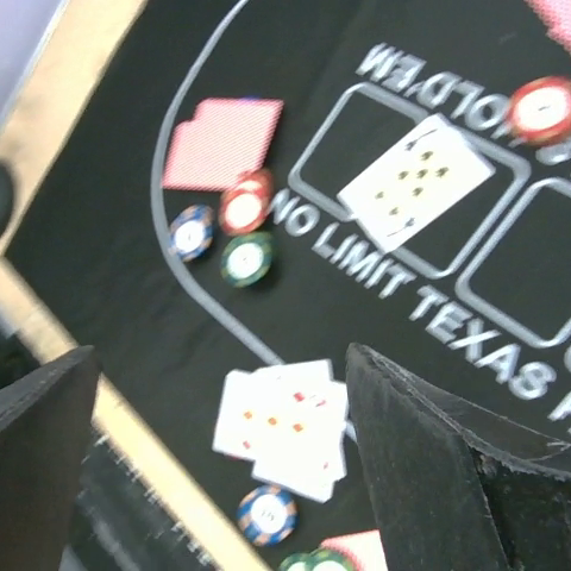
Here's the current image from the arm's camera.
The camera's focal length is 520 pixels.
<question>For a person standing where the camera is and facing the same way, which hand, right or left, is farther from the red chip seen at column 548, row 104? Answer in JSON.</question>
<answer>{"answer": "left"}</answer>
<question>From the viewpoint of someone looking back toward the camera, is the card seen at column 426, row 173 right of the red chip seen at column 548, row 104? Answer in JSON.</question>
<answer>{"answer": "yes"}</answer>
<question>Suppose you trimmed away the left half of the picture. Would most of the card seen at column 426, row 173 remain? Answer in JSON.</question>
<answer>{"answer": "yes"}</answer>
